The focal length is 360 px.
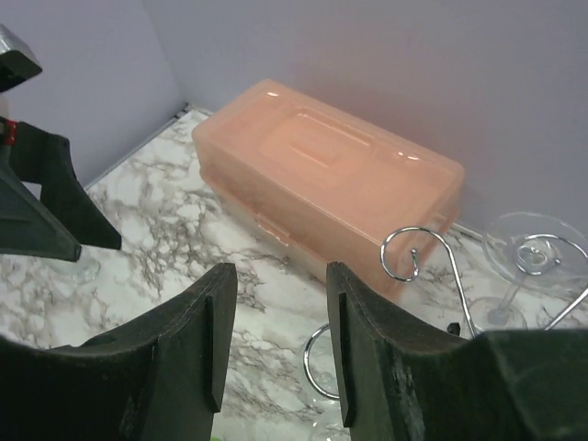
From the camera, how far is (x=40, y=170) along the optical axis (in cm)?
32.9

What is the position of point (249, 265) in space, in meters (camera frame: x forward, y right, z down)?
(0.686, -0.089, 0.081)

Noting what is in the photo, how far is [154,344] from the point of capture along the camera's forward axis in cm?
6.7

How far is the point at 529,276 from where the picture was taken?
0.272m

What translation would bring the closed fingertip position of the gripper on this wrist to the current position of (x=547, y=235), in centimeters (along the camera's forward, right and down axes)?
(12.8, 20.1, -0.9)

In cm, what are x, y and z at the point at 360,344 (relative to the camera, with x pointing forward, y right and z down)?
(7.8, 1.4, 2.6)

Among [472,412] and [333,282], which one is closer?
[472,412]

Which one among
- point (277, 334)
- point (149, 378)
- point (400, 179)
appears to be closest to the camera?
point (149, 378)

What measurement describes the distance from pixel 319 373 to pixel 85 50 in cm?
81.3

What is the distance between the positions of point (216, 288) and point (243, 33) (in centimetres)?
69.7

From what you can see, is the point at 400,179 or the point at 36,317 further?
the point at 36,317

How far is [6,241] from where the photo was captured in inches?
9.38

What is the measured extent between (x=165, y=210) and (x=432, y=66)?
23.13 inches

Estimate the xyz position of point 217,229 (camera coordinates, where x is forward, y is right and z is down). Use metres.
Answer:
(0.743, -0.163, 0.014)

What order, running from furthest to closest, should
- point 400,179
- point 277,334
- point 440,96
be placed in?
point 277,334 → point 440,96 → point 400,179

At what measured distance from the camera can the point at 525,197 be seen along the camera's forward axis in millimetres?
560

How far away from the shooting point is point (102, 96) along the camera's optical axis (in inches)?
33.39

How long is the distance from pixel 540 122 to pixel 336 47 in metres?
0.316

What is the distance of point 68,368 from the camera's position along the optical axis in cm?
4.4

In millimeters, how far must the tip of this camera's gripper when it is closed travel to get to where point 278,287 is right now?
513

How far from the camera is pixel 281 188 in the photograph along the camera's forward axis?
0.513 m

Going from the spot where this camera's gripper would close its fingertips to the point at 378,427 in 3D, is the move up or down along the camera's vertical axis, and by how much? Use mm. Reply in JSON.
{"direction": "down", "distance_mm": 21}

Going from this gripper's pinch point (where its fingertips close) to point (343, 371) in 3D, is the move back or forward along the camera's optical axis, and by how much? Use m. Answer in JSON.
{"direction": "back", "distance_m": 0.041}

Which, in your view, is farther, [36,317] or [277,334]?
[36,317]

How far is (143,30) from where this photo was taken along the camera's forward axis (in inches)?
33.68

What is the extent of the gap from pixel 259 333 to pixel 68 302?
0.381 meters

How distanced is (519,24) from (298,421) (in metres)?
0.584
